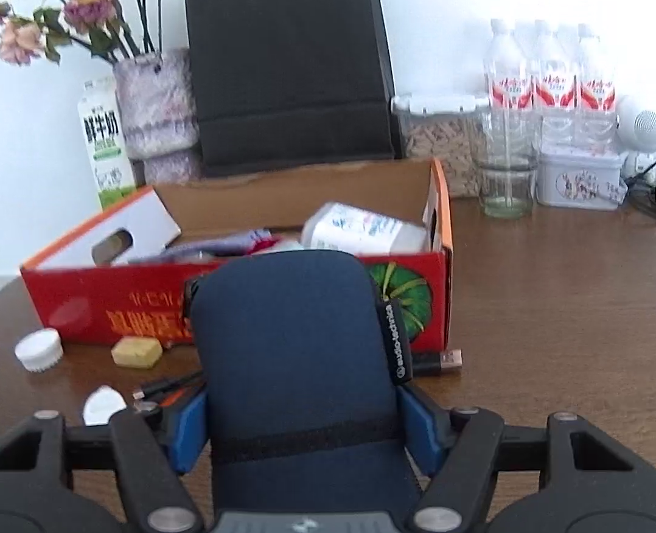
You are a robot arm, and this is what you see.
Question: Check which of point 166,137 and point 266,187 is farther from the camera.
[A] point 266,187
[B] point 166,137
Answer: B

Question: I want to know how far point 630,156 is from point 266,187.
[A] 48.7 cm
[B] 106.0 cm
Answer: A

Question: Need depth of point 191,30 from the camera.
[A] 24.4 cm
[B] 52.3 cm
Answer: B

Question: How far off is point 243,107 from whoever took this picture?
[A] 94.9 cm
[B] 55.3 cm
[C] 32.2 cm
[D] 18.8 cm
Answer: B

